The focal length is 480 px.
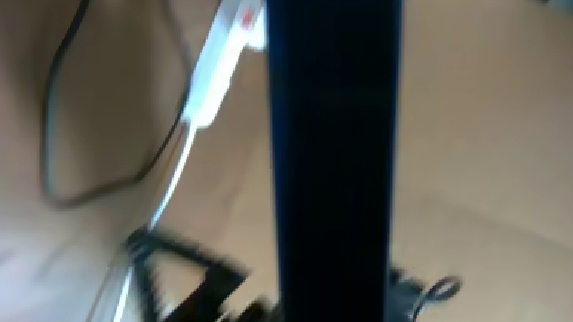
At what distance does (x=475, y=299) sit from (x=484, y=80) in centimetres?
40.7

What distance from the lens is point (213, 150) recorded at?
2.351 ft

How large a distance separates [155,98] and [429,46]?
22.74 inches

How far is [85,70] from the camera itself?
357mm

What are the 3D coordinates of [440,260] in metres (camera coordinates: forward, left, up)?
(0.892, -0.291, -0.187)

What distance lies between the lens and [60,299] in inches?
18.29

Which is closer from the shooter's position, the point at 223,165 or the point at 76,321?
the point at 76,321

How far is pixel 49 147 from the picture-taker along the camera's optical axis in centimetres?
35.7

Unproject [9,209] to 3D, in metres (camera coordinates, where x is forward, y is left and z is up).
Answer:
(0.346, 0.182, -0.032)

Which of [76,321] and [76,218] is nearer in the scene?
[76,218]

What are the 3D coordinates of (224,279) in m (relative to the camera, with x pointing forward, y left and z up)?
(0.279, 0.033, -0.066)

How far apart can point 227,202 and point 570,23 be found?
2.327 ft

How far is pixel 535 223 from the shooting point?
841 mm

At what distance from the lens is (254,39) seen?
1.687 ft

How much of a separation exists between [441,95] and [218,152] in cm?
42.4

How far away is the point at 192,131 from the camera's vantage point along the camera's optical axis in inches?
22.50

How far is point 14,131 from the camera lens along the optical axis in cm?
31.8

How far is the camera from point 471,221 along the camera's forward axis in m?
0.871

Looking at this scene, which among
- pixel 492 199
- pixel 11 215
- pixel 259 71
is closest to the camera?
pixel 11 215

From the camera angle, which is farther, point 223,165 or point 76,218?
point 223,165

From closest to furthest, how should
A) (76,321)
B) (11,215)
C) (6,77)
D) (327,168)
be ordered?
(327,168) → (6,77) → (11,215) → (76,321)

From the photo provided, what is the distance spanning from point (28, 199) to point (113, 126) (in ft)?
0.303

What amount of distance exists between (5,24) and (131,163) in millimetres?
228
